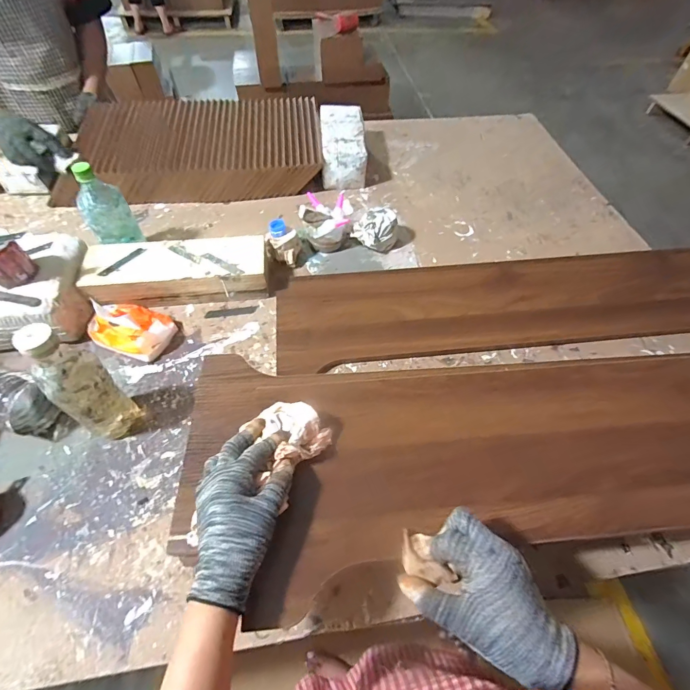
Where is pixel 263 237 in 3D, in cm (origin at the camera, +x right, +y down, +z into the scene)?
(-16.8, -22.0, 76.0)

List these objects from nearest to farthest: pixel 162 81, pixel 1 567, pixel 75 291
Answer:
pixel 1 567
pixel 75 291
pixel 162 81

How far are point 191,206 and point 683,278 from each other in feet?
3.67

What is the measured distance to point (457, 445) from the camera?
0.47 metres

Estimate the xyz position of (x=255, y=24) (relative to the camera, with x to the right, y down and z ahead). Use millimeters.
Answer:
(-456, -1638, 1891)

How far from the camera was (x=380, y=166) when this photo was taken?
101.3 centimetres

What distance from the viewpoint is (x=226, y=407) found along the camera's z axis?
1.645 feet

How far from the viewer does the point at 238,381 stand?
0.53m

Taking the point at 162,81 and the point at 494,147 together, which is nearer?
the point at 494,147

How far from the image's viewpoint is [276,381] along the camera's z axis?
20.96 inches

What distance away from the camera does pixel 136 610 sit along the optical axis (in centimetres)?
44.1

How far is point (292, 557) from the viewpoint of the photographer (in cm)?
39.5

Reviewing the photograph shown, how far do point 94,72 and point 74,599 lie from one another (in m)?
1.34

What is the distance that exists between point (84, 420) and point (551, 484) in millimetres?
614

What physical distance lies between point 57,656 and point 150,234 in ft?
2.46

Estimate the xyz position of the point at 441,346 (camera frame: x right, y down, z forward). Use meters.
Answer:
(0.182, 0.002, 0.696)

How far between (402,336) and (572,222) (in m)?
0.59

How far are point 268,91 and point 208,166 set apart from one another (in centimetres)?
159.5

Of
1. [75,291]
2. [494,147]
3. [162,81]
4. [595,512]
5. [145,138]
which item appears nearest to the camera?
[595,512]

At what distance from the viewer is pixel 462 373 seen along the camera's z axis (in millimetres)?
523

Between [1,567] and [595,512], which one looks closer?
[595,512]

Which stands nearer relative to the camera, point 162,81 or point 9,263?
point 9,263

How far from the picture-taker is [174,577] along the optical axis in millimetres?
467
